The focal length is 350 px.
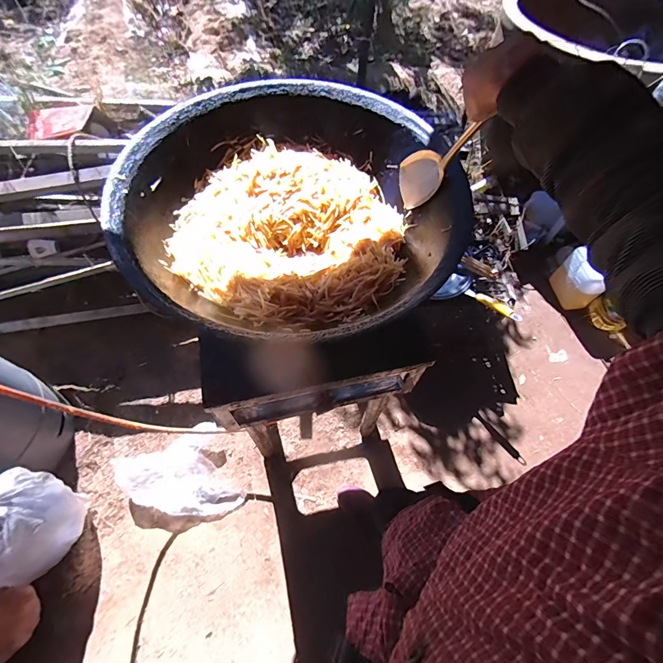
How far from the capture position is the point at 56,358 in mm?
1487

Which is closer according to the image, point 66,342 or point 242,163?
point 242,163

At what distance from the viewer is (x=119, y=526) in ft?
4.011

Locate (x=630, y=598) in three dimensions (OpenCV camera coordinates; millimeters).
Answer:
(129, 116, 153)

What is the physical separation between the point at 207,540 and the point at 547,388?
1.519 meters

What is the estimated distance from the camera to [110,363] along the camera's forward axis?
4.987 feet

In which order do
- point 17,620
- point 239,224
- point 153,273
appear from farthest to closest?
point 17,620 → point 239,224 → point 153,273

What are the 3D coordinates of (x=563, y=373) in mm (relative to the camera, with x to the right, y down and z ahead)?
(1075, 193, 1634)

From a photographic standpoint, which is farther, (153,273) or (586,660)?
(153,273)

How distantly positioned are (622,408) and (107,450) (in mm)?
1590

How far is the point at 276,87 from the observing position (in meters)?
0.767

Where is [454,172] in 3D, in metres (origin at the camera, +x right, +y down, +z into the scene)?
(0.224, -0.290, 0.644)

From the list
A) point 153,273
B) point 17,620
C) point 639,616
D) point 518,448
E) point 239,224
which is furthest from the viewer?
point 518,448

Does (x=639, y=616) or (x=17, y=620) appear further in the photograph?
(x=17, y=620)

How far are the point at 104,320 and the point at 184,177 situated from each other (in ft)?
3.723

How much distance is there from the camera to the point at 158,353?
157.3 cm

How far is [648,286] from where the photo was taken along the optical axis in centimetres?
22.7

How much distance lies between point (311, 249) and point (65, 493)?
1.063m

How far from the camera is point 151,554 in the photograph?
3.889ft

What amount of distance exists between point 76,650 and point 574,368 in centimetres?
213.5

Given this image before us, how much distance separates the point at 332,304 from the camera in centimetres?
62.3

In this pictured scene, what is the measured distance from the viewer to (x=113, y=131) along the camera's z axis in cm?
147.3

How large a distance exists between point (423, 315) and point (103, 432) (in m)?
1.389
